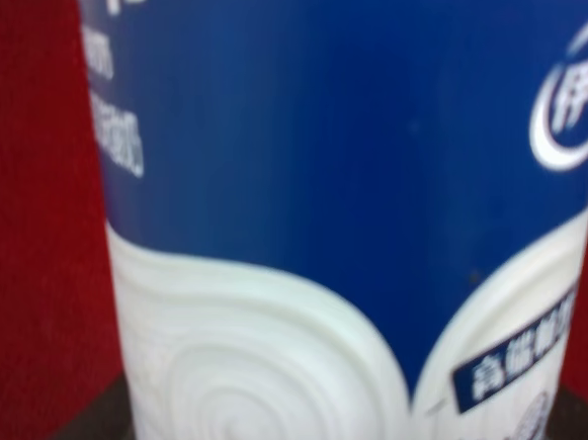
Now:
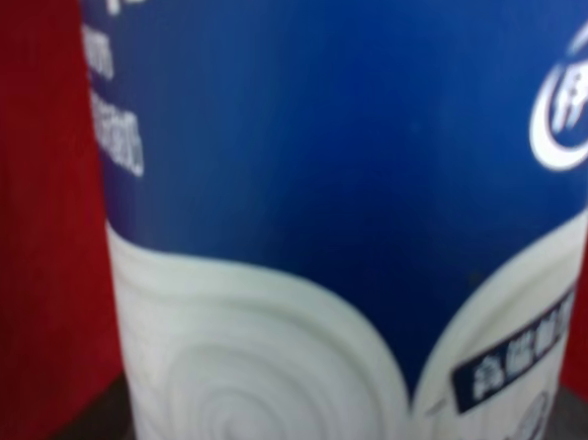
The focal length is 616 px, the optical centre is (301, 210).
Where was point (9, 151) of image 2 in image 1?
[36, 307]
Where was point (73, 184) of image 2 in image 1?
[91, 315]
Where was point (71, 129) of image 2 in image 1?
[78, 274]
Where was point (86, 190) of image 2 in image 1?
[102, 317]
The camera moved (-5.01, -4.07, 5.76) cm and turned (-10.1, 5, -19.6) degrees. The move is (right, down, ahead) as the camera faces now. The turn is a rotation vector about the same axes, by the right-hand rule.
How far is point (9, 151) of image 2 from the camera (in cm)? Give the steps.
Match in image 1: (36, 307)
Lens distortion: small
Without the rotation = (36, 307) rotated by (10.1, -5, 19.6) degrees = (-29, 94)
Disparity in y = 94 - 151 = -57 px
Pixels from centre = 94 - 210 = -116 px
Depth = (focal length · move down - pixels from centre · move ahead) / disparity = (616 · (-4.07) - (-116) · 5.76) / (-57) = (-2507.12 - (-668.16)) / (-57) = -1838.96 / (-57) = 32.3 cm
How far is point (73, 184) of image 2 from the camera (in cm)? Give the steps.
Match in image 1: (91, 315)
Lens distortion: small
Without the rotation = (91, 315) rotated by (10.1, -5, 19.6) degrees = (25, 121)
Disparity in y = 121 - 184 = -63 px
Pixels from centre = 121 - 210 = -89 px
Depth = (focal length · move down - pixels from centre · move ahead) / disparity = (616 · (-4.07) - (-89) · 5.76) / (-63) = (-2507.12 - (-512.64)) / (-63) = -1994.48 / (-63) = 31.7 cm
